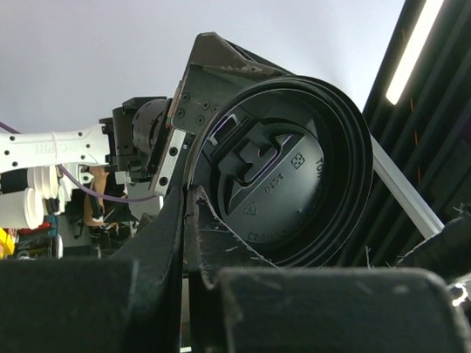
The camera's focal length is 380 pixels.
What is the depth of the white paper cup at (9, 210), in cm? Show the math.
Physical span ≈ 7.2 cm
Edge pixels: (9, 193), (9, 227)
Span in the image = 227 - 193 = 34 px
Distance from the camera = focal length * physical span / span in the image = 380 * 7.2 / 34 = 80.5 cm
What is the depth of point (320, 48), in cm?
83.3
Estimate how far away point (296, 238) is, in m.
0.187
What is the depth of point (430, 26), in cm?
214.0
